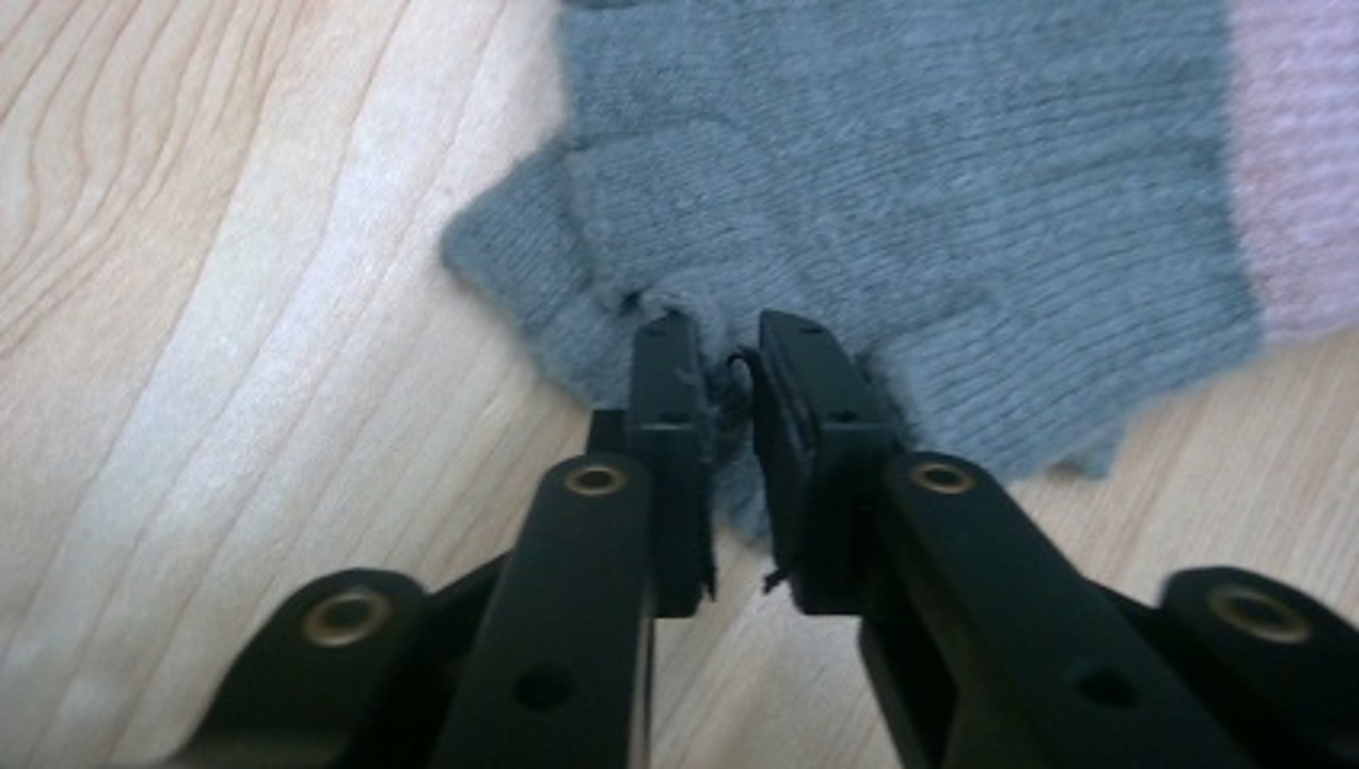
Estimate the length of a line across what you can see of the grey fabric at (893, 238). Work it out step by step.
Physical size ≈ 13.7 cm
Opposite edges: (447, 238), (1232, 238)
Size in pixels = 1232 − 447 = 785 px
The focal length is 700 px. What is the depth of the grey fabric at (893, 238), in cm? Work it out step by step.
Distance = focal length × physical size ÷ size in pixels = 700 × 13.7 ÷ 785 = 12.2 cm
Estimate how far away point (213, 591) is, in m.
0.108
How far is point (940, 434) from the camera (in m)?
0.104
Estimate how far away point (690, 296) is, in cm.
10.4
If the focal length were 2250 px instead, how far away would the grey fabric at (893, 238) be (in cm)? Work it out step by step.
Distance = focal length × physical size ÷ size in pixels = 2250 × 13.7 ÷ 785 = 39.3 cm
